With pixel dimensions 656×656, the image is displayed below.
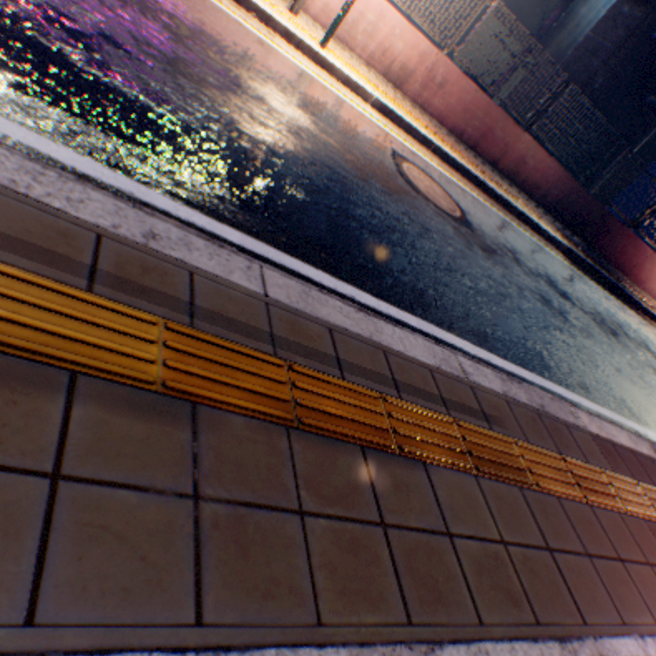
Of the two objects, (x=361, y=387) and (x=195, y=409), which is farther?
(x=361, y=387)

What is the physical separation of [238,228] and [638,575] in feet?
9.63

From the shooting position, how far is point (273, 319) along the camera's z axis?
7.51 ft

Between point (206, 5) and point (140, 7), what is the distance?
6.05ft

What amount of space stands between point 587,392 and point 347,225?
3.07m

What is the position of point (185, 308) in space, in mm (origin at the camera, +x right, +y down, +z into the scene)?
(-511, -69, 1997)

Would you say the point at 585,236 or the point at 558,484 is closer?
the point at 558,484

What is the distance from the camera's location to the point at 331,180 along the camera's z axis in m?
4.81

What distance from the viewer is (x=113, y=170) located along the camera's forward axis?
2766 mm

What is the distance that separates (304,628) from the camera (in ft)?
4.49

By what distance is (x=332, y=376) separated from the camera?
89.1 inches

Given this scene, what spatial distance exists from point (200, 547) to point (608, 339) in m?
8.19

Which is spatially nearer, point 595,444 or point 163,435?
point 163,435

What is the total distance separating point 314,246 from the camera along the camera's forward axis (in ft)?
11.8

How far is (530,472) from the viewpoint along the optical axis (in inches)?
108

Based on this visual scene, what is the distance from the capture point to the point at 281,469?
5.63 ft

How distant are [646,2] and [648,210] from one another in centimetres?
484

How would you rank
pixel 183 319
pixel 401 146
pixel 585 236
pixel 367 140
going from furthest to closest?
pixel 585 236, pixel 401 146, pixel 367 140, pixel 183 319

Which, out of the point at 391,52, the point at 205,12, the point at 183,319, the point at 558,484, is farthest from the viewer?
the point at 391,52

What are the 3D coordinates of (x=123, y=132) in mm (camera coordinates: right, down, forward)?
(-1112, -1078, 3100)

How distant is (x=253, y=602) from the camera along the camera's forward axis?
4.40 ft

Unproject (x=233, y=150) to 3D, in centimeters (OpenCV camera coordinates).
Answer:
(-65, -125, 389)

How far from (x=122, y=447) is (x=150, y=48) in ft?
12.5
